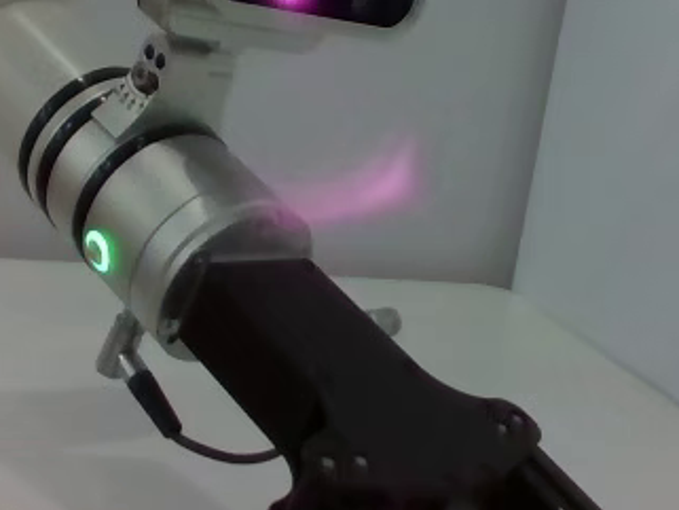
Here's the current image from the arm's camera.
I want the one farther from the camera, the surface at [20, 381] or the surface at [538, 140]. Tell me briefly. I think the surface at [538, 140].
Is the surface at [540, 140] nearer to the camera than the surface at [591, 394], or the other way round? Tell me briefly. The surface at [591, 394], by the look of it.
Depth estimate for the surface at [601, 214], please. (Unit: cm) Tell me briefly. It's about 87.4 centimeters away.
